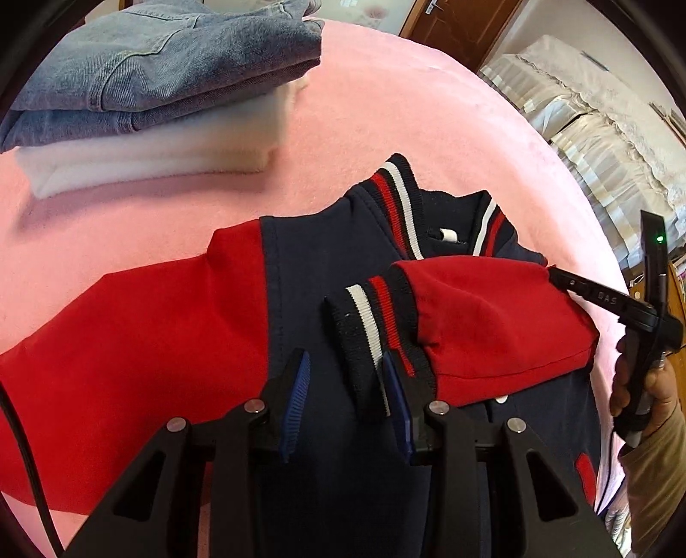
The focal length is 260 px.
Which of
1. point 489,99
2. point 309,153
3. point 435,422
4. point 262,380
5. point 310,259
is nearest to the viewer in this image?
point 435,422

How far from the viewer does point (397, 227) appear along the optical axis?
14.8 cm

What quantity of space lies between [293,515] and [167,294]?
0.11 m

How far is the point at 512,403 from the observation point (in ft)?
0.43

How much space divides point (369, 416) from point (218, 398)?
0.07 m

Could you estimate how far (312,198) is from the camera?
0.16 meters

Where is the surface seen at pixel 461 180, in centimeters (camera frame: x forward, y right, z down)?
(23.0, 12.0, -11.1)

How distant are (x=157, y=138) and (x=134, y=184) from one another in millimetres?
41

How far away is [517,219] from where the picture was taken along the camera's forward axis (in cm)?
23.6

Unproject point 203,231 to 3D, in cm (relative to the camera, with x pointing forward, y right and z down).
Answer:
(13.2, -7.9, -3.4)

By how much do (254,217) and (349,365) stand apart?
0.10m

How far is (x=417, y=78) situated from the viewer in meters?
0.39

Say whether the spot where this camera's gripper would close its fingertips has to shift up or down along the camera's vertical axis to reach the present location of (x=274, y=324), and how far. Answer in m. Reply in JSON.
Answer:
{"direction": "up", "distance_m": 0.020}

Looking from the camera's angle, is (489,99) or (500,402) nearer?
(500,402)

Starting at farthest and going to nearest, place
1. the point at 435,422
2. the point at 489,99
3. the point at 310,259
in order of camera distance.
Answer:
1. the point at 489,99
2. the point at 310,259
3. the point at 435,422

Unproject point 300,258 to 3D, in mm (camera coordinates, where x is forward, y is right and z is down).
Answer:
(122, -20, -15)

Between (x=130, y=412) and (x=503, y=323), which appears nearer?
(x=130, y=412)

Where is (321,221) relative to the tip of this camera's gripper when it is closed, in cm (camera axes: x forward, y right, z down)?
(0.1, -1.0, -7.0)

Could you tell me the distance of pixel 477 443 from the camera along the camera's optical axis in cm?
6.0

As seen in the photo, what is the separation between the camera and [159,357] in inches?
3.48

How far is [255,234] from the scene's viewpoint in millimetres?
117

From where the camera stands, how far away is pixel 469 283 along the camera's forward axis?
5.79 inches

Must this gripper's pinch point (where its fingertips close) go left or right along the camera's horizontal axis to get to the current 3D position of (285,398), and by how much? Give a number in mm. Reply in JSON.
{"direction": "left", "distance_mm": 19}

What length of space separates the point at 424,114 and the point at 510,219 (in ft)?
0.61

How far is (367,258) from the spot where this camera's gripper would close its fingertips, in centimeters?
5.4

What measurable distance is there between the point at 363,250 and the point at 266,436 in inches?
3.95
